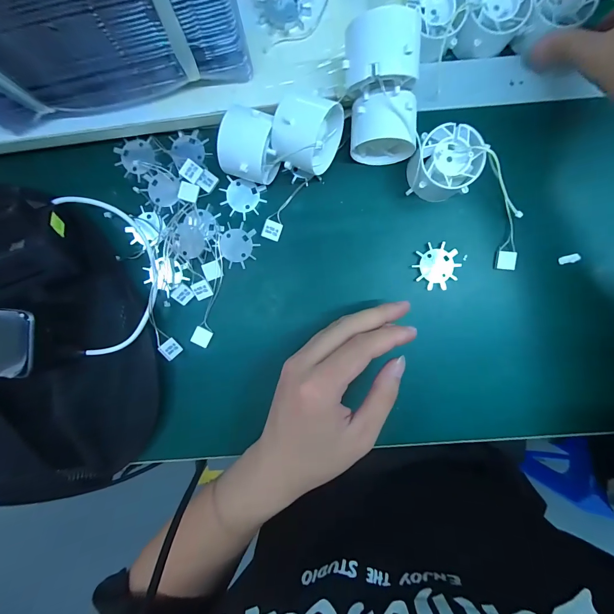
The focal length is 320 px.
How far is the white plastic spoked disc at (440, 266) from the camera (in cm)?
28.0
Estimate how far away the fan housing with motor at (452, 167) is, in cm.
25.7
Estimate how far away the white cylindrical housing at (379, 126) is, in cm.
24.9
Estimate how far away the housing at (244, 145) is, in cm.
25.0
